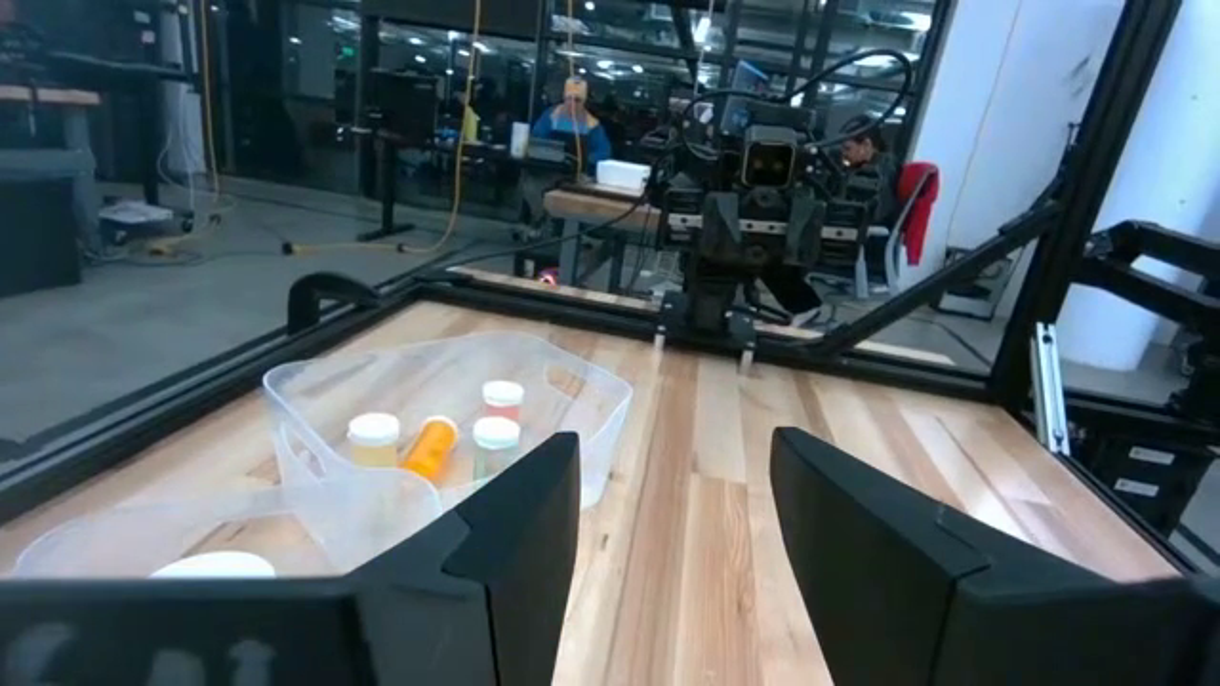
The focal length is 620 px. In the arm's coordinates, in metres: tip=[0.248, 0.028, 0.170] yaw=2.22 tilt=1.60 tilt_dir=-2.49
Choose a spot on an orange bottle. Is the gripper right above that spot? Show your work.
Orange bottle: at (422, 456)
Going straight down, the gripper lands: below the image
Error right in the image ≈ -0.117 m
Error up in the image ≈ 0.268 m
Image right, in the arm's axes = (cos(yaw), sin(yaw)) = (cos(2.22), sin(2.22)) = (-0.605, 0.797)
Image up, in the arm's axes = (-sin(yaw), cos(yaw)) = (-0.797, -0.605)
Move = error right * image right + error up * image up = -0.117 * (-0.605, 0.797) + 0.268 * (-0.797, -0.605) = (-0.143, -0.255) m
Goal = tip + move = (0.248, 0.028) + (-0.143, -0.255) = (0.105, -0.227) m
Distance to move = sqrt((-0.143)^2 + (-0.255)^2) = 0.292 m
Lined up (within 0.02 m)? 0.292 >= 0.02, so no
